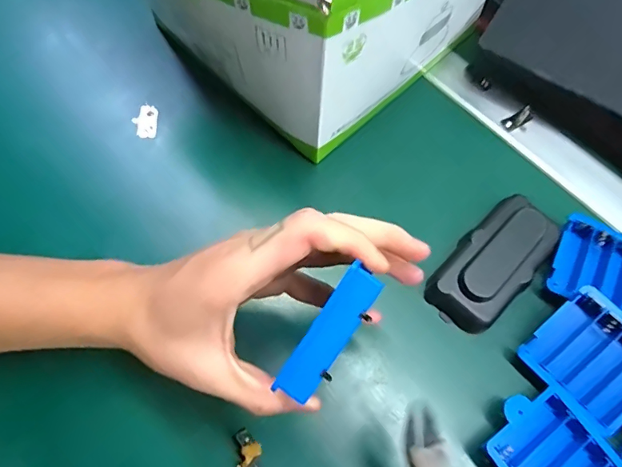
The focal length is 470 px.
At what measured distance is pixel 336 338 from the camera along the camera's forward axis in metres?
0.20

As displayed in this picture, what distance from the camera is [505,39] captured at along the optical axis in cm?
37.1

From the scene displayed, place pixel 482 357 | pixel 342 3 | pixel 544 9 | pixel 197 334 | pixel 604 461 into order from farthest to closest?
1. pixel 544 9
2. pixel 482 357
3. pixel 604 461
4. pixel 342 3
5. pixel 197 334

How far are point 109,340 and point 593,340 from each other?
29.2 centimetres

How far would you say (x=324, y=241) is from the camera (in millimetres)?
207

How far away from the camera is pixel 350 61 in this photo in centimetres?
28.8

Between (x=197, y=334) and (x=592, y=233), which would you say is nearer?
(x=197, y=334)

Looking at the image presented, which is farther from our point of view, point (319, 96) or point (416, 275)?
point (319, 96)

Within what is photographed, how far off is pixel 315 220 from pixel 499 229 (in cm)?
17.6

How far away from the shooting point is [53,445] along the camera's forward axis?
29.0 centimetres

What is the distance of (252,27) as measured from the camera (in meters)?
0.27

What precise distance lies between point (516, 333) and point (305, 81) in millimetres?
224

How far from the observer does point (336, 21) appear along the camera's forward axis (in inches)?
9.88

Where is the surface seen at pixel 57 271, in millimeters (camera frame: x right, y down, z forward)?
(-139, 21, 256)

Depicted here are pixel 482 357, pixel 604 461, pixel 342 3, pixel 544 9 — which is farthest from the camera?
pixel 544 9

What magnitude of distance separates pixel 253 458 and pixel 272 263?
133 millimetres

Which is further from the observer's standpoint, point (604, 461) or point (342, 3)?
point (604, 461)

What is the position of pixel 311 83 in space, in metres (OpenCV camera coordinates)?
(0.000, -0.094, 0.292)

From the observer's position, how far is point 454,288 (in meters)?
0.31

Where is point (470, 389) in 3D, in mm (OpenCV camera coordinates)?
(108, 105, 316)

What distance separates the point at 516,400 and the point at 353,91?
224 mm

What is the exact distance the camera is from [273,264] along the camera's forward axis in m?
0.21

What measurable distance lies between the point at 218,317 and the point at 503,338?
8.38 inches
